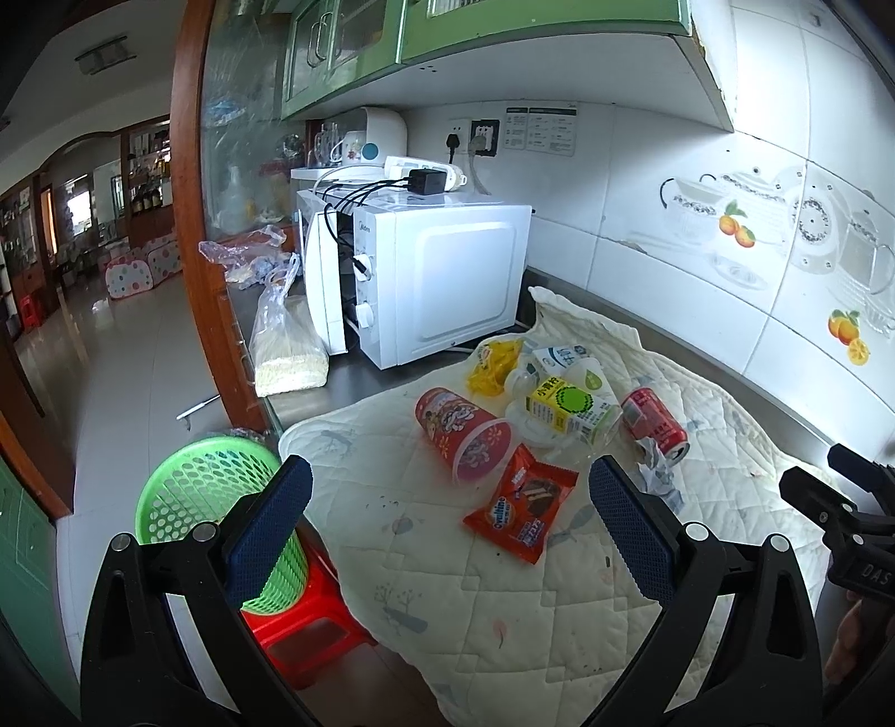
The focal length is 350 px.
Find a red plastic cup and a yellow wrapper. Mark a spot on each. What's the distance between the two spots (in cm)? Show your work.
Red plastic cup: pixel (462, 437), depth: about 33.8 cm
Yellow wrapper: pixel (493, 367), depth: about 47.9 cm
Gap in the image plane: about 8.3 cm
Depth gap = 47.9 - 33.8 = 14.1 cm
Distance = sqrt(gap in the image plane^2 + depth gap^2) = sqrt(8.3^2 + 14.1^2) = 16.4 cm
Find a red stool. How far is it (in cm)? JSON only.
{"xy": [305, 629], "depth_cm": 50.9}
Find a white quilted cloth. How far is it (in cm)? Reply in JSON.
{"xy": [459, 593], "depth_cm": 26.0}
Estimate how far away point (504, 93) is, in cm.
50.1
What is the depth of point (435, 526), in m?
0.320
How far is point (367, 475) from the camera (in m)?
0.364
